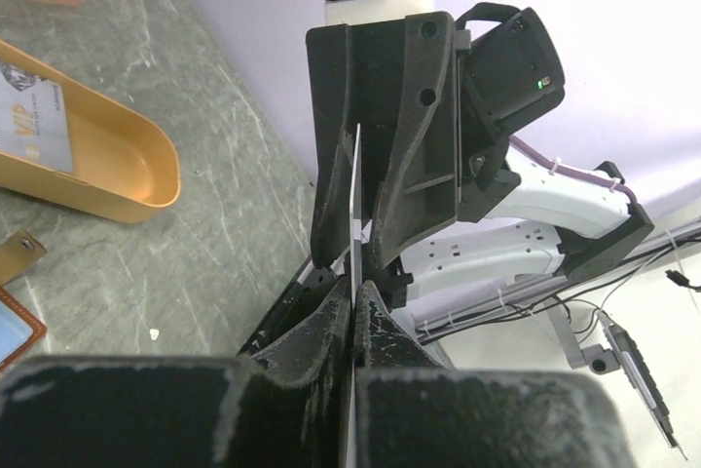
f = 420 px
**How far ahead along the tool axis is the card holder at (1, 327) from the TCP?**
36 millimeters.

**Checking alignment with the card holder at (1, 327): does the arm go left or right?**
Left.

